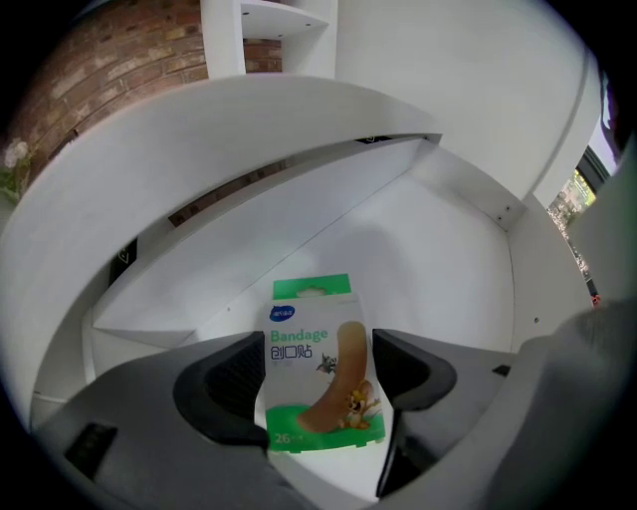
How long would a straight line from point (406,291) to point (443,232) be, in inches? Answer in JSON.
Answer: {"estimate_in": 5.6}
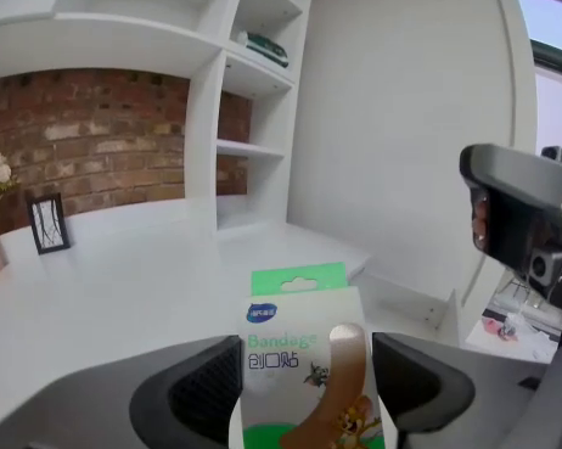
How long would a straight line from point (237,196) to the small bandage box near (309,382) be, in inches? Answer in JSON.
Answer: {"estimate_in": 31.9}
